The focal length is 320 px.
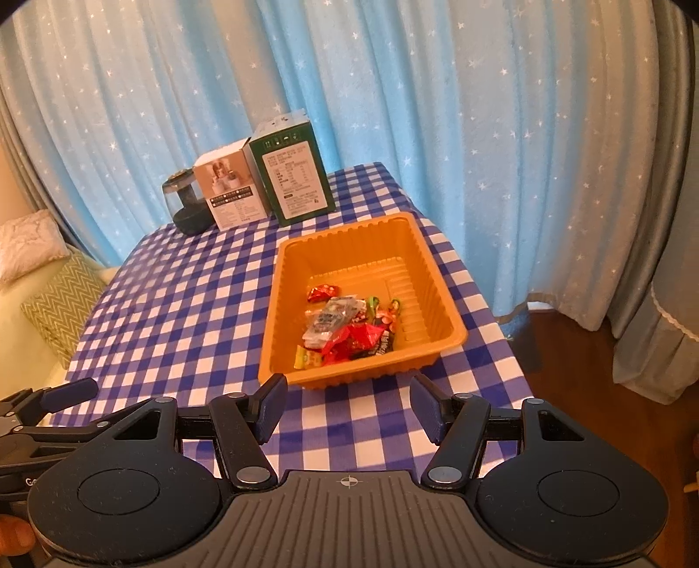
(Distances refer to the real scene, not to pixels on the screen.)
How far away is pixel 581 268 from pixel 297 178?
3.553 ft

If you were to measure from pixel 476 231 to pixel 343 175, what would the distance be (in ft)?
1.575

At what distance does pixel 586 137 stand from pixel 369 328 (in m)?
0.960

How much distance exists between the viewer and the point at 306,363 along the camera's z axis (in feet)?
1.262

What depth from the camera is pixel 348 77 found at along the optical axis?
0.710m

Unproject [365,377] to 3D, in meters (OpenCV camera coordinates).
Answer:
(0.020, 0.086, 0.367)

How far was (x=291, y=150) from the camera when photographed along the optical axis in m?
0.586

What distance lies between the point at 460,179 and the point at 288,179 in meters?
0.555

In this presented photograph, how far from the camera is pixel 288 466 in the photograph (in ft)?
1.027

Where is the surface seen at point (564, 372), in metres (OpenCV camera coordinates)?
(0.844, 0.277, 1.057)

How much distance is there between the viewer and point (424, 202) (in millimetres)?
1010

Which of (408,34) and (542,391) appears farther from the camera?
(542,391)

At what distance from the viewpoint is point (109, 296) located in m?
0.684

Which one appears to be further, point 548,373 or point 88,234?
point 88,234

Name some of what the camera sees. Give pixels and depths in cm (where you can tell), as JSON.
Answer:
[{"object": "cushion", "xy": [65, 297]}, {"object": "tray", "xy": [350, 253], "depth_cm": 52.1}]

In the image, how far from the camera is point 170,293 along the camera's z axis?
61.4 cm

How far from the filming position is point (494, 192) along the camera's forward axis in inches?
34.79

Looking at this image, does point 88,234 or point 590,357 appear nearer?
point 590,357
